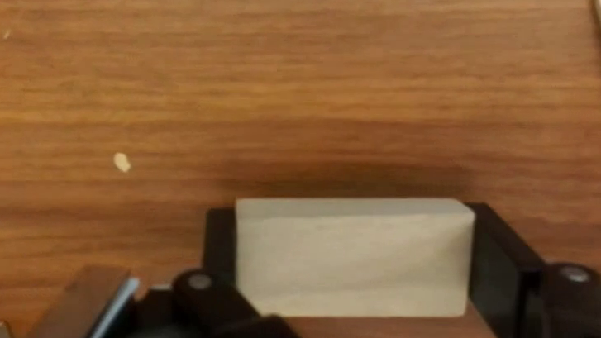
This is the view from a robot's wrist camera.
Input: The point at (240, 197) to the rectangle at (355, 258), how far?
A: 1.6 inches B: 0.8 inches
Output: A: 1.6 inches
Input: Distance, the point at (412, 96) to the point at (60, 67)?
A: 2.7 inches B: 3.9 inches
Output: B: 3.9 inches
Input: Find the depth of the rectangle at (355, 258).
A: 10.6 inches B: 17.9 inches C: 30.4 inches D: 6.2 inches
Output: D: 6.2 inches
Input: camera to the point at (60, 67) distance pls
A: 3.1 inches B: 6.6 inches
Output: B: 6.6 inches
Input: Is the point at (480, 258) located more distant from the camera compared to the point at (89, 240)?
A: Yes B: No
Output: B: No
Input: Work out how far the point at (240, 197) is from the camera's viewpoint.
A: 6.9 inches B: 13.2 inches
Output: A: 6.9 inches
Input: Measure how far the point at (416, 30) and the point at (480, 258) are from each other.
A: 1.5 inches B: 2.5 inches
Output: B: 2.5 inches
